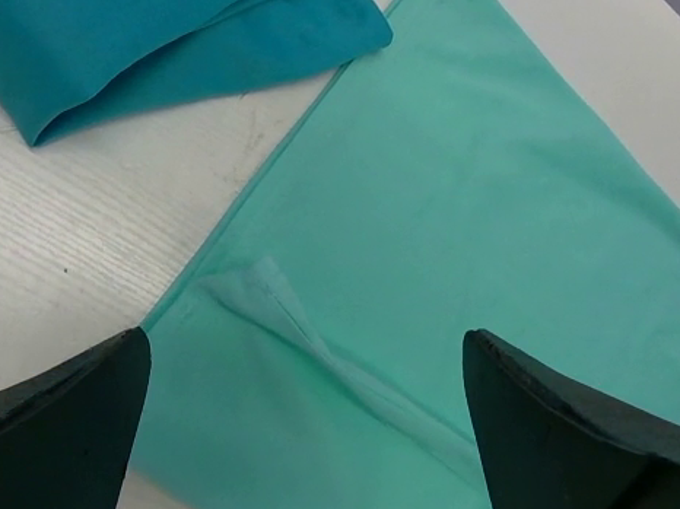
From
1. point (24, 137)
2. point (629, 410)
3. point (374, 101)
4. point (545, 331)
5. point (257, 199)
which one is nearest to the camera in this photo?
point (629, 410)

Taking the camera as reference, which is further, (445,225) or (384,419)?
(445,225)

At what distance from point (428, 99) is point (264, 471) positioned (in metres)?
0.218

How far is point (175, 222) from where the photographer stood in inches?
10.48

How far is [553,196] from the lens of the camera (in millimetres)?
363

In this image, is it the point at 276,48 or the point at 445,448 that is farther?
the point at 445,448

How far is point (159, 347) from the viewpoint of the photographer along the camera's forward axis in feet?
0.849

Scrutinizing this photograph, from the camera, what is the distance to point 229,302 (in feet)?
0.898

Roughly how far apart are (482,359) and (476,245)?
211 mm

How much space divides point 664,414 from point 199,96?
363 mm

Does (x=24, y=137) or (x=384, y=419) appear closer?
(x=24, y=137)

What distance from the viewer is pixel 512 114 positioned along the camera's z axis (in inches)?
13.93

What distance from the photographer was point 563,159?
368 mm

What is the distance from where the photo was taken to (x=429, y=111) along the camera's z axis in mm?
329

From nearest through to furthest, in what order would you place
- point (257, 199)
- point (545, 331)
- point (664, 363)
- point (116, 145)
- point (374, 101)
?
point (116, 145), point (257, 199), point (374, 101), point (545, 331), point (664, 363)

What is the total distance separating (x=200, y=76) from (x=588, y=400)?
0.221m

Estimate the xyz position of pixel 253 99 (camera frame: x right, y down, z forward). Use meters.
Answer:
(-0.043, -0.076, 0.286)

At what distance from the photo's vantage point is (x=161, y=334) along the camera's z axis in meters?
0.260

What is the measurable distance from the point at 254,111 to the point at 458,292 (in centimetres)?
15.0

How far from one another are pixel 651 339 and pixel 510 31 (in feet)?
0.737

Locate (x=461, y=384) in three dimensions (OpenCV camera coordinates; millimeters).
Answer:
(69, 74, 324)

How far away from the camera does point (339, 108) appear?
0.305 meters

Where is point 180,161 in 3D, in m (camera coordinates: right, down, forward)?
(-0.075, -0.044, 0.269)
